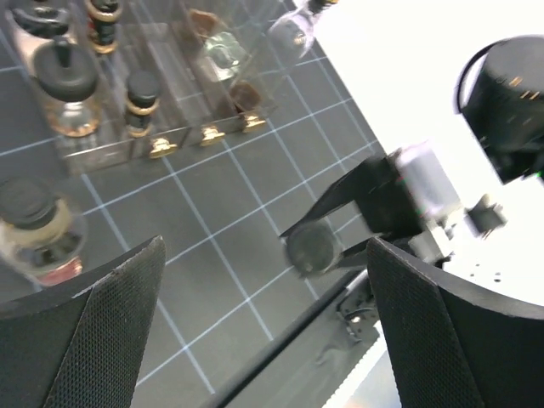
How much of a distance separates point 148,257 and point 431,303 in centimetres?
10.1

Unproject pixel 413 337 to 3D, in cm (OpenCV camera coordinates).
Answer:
(4.4, 4.1, 10.3)

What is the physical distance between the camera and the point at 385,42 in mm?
701

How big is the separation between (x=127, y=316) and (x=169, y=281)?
0.359 metres

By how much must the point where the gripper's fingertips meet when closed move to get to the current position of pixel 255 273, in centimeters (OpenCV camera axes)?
(-2.3, 8.5, 36.4)

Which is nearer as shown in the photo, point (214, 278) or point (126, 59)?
point (214, 278)

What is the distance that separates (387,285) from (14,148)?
47.2 cm

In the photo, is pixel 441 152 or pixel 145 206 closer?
pixel 441 152

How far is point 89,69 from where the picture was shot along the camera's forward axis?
369 mm

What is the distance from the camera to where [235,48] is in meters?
0.558

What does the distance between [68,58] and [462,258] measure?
56.1 cm

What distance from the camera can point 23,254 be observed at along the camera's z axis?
245 mm

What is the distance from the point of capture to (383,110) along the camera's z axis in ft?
2.547

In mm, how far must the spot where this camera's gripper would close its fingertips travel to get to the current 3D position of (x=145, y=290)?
52

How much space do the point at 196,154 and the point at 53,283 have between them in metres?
0.265

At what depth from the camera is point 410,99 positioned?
72.1cm

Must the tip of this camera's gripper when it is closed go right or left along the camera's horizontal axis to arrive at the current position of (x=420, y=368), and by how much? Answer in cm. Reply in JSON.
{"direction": "right", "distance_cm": 4.8}

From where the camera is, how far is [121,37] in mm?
521

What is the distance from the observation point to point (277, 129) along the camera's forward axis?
0.614 meters

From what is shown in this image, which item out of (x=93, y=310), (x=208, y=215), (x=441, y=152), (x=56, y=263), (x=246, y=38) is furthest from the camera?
(x=246, y=38)

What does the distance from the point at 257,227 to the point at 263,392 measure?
0.782 feet

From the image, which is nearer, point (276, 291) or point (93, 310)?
point (93, 310)

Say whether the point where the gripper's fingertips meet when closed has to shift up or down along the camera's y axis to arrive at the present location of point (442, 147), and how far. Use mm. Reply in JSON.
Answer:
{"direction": "up", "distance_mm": 47}

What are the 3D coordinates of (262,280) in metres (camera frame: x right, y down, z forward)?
(-0.016, 0.114, 0.515)

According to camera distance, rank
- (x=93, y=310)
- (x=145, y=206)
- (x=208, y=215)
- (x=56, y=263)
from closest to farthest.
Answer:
(x=93, y=310) → (x=56, y=263) → (x=145, y=206) → (x=208, y=215)

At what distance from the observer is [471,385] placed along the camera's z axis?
2.95 inches

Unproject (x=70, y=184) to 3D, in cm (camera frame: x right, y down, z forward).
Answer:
(-26.2, -2.7, 42.7)
